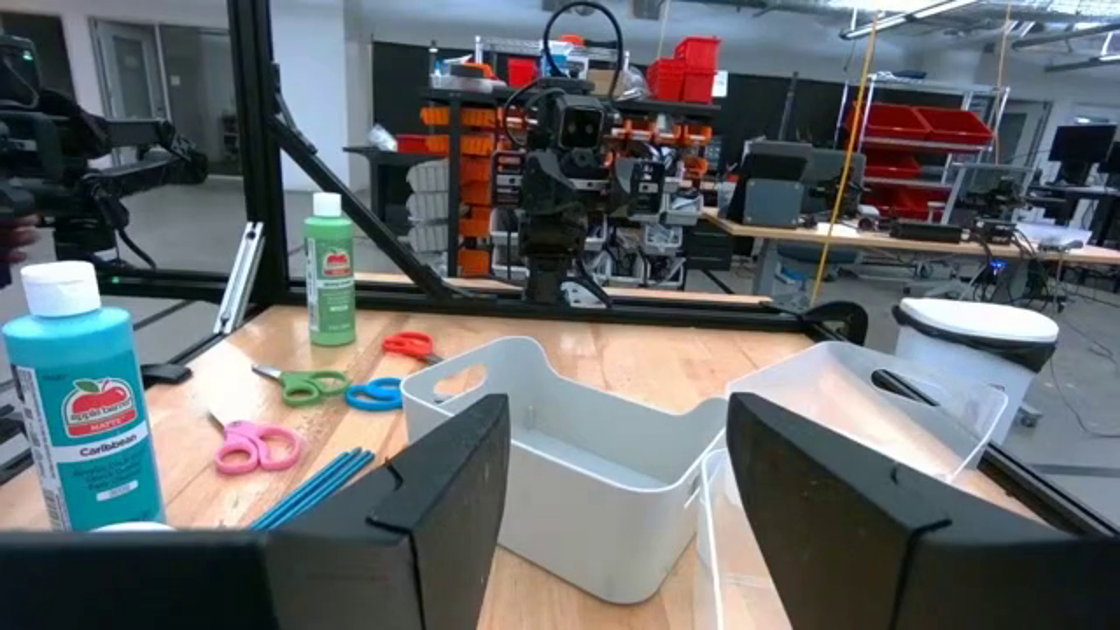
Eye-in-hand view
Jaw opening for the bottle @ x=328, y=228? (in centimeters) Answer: 4.4 centimeters.
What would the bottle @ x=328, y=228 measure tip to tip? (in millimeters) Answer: 162 millimeters.
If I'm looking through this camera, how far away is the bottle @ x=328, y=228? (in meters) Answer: 0.587 meters.
